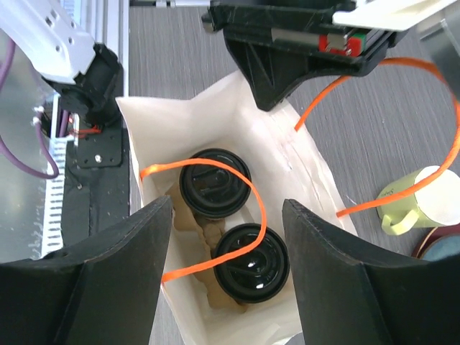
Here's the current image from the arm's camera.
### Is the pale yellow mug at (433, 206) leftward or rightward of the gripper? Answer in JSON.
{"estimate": "right"}

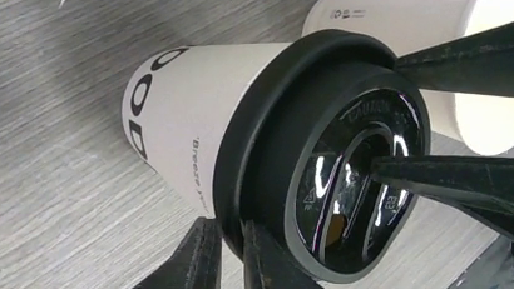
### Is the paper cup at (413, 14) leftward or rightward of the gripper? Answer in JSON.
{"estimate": "right"}

